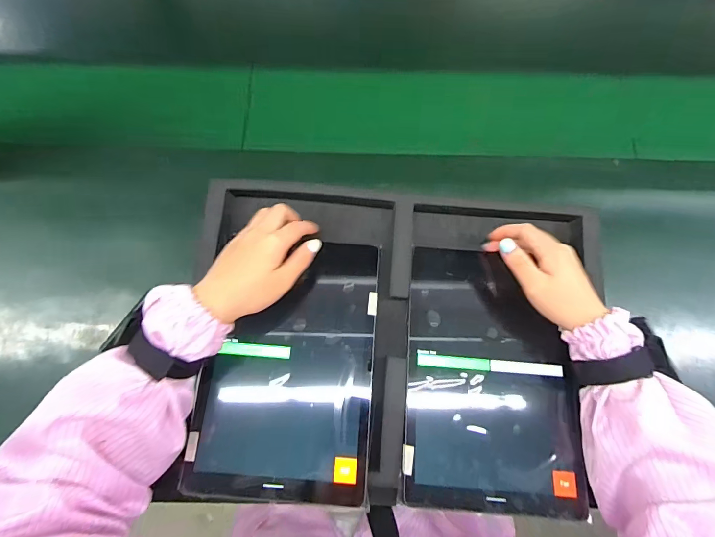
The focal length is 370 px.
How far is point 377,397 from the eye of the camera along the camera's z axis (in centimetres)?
36.3

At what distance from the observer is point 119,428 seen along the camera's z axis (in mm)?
292

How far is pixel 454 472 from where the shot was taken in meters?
0.343

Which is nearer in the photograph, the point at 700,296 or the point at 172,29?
the point at 700,296

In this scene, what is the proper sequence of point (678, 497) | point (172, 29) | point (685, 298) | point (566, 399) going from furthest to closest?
point (172, 29)
point (685, 298)
point (566, 399)
point (678, 497)

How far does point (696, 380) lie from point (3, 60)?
3.046 ft

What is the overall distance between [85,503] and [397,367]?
272mm

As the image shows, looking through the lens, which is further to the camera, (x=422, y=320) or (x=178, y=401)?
(x=422, y=320)

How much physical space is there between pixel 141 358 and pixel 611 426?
39.1 centimetres

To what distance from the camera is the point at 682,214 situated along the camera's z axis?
45.8 cm

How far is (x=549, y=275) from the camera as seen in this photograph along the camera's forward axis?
34.2 cm

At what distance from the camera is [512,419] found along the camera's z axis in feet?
1.173

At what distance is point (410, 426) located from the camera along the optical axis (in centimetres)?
35.4

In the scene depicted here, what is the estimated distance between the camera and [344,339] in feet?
1.248

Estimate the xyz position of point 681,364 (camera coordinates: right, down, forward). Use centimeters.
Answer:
(36.3, 10.7, 41.6)

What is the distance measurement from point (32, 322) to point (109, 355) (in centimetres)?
16.8

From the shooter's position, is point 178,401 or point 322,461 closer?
point 178,401

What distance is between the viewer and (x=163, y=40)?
0.706 meters

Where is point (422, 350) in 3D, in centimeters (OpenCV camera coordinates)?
(6.6, 8.3, 37.9)

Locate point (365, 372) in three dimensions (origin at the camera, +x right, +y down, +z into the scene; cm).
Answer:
(0.8, 10.3, 37.0)

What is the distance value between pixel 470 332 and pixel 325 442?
181 millimetres

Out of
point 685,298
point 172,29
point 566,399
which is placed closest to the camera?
point 566,399

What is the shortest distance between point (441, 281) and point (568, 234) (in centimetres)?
15.3
